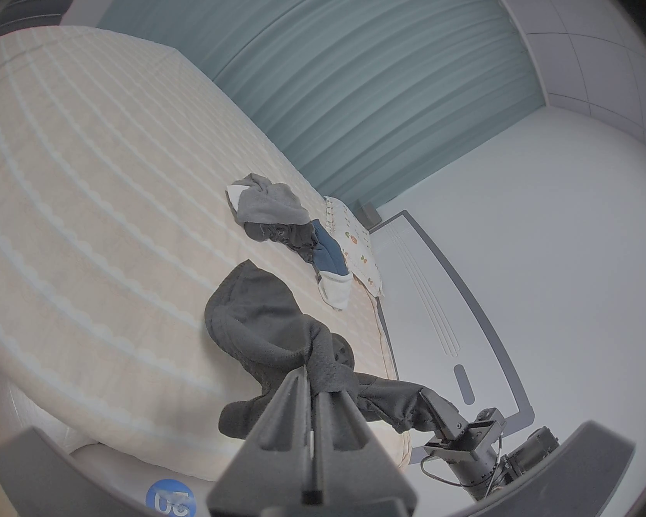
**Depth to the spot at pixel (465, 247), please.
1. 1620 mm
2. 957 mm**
2

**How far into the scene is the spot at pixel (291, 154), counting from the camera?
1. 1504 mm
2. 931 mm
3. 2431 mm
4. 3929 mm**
1

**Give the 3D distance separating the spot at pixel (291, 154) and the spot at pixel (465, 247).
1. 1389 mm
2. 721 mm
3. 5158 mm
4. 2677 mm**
1

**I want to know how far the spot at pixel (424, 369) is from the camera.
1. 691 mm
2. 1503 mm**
1

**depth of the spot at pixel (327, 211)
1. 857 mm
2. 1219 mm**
2

